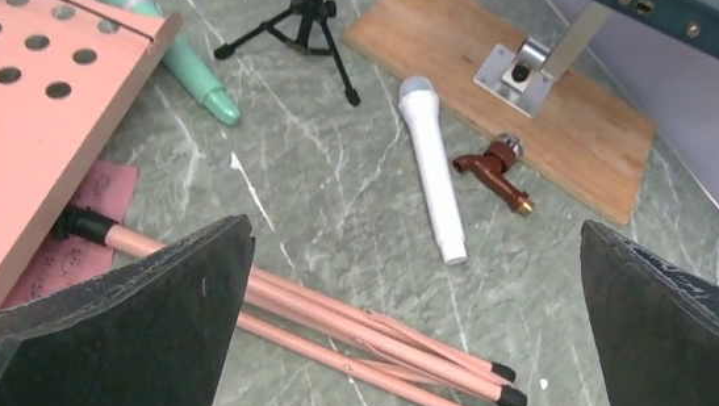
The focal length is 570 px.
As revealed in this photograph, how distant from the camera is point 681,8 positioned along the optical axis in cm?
43.7

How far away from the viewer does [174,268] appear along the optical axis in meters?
0.113

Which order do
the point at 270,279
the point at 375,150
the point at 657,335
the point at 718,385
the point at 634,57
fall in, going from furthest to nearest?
1. the point at 634,57
2. the point at 375,150
3. the point at 270,279
4. the point at 657,335
5. the point at 718,385

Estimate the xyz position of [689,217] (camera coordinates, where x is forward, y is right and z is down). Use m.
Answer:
(0.742, 0.461, 0.022)

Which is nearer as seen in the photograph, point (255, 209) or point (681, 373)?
point (681, 373)

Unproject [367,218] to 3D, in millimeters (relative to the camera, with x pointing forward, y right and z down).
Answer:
(612, 10, 16)

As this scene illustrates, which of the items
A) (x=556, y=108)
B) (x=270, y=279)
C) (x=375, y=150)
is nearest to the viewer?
(x=270, y=279)

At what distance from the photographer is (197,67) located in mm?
619

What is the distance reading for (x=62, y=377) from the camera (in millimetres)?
82

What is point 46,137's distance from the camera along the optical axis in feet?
1.636

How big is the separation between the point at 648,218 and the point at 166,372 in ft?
2.431

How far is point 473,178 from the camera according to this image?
67.8 cm

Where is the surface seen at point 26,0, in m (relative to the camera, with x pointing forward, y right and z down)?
(0.571, -0.314, -0.194)

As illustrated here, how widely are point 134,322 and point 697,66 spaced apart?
0.894 metres

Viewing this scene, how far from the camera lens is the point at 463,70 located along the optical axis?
75.3 cm

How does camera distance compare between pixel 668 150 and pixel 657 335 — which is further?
pixel 668 150

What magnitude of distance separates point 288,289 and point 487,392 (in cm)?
20.0

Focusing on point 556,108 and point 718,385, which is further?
point 556,108

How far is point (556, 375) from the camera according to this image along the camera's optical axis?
57.4 centimetres

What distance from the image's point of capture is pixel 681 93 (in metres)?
0.813

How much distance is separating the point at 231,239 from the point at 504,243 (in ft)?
1.762

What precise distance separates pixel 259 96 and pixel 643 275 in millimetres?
598

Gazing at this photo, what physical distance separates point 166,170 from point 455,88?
1.199ft
